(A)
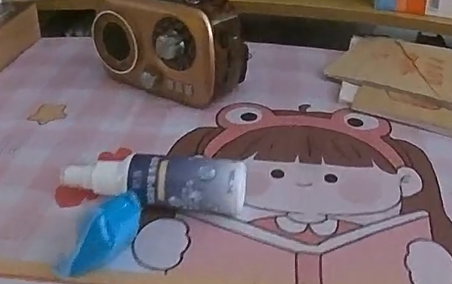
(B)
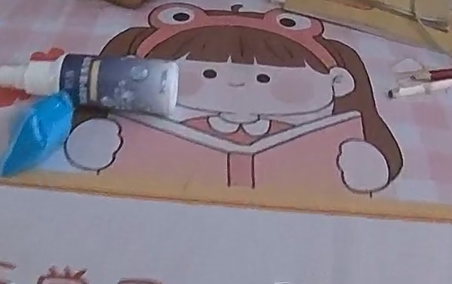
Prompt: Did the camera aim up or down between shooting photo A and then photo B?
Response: down

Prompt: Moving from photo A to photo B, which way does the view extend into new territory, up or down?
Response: down

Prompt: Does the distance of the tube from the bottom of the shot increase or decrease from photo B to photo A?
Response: decrease

